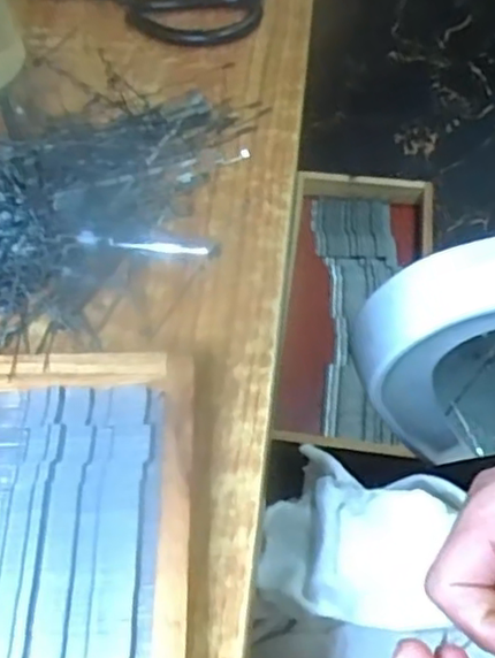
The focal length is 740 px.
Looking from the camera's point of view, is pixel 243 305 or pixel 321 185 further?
pixel 321 185

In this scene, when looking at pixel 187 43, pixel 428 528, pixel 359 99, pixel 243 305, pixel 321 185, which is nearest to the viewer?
pixel 243 305

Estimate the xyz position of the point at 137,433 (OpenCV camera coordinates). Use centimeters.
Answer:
(-4.6, 4.4, 31.1)

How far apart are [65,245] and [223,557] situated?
175 mm

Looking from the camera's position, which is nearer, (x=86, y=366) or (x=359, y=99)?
(x=86, y=366)

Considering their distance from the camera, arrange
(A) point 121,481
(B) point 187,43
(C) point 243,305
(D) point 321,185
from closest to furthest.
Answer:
1. (A) point 121,481
2. (C) point 243,305
3. (B) point 187,43
4. (D) point 321,185

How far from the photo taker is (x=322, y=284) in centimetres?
107.2

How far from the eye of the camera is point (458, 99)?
61.59 inches

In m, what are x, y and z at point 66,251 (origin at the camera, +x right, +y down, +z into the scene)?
(-0.092, -0.040, 0.371)

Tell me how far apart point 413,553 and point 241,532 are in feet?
0.44

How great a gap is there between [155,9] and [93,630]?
39.7 cm

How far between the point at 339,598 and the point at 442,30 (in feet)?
5.31

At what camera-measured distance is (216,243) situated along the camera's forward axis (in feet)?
1.24

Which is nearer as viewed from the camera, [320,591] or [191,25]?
[320,591]

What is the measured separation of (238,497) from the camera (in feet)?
1.00

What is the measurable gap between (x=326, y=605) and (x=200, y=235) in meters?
0.20

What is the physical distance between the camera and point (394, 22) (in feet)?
5.70

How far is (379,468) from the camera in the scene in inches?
33.95

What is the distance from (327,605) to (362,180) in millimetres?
851

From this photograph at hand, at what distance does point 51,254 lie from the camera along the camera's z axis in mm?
369

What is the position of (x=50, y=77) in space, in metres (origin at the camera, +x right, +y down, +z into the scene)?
(-0.125, -0.159, 0.459)

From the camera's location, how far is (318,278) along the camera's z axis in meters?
1.07

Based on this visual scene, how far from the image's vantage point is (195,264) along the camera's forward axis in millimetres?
371
